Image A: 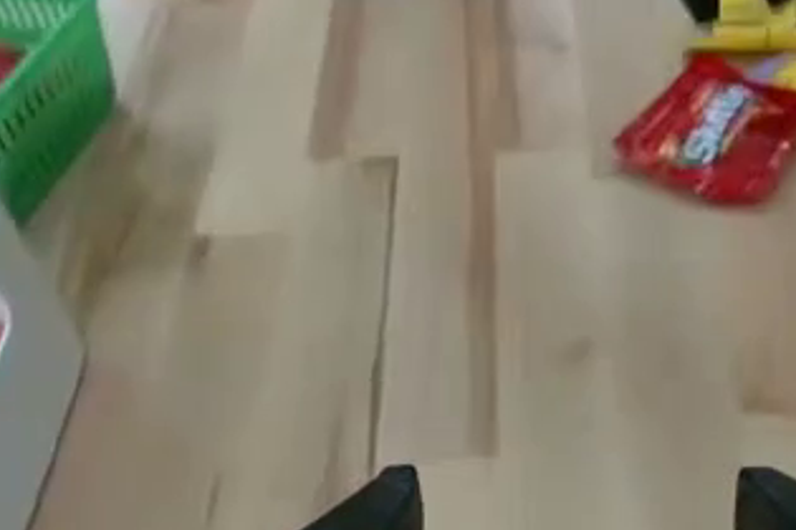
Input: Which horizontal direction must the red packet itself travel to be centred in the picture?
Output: left
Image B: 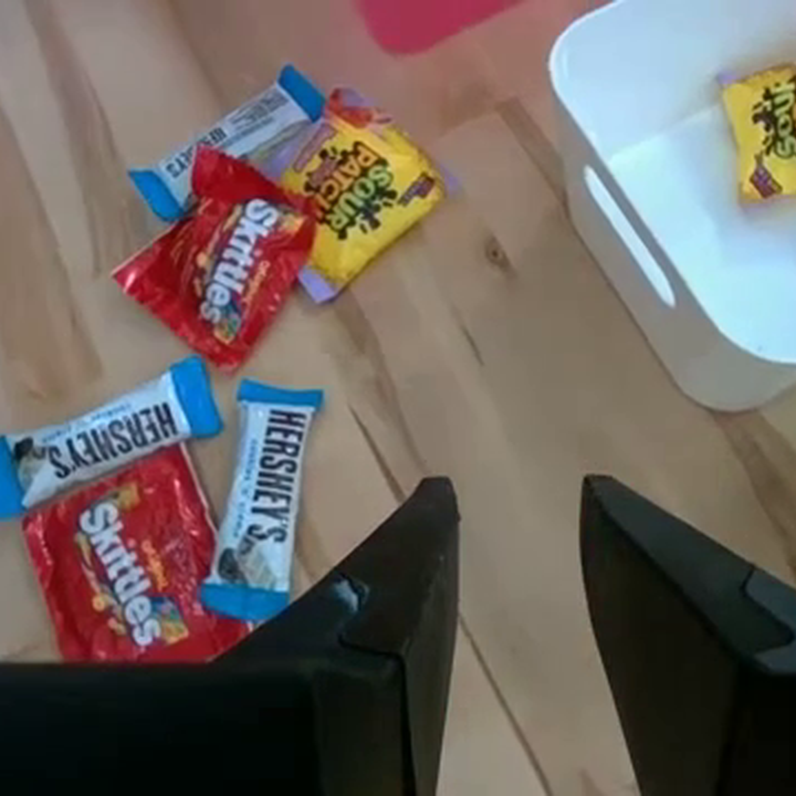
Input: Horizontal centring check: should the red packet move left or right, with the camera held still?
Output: right
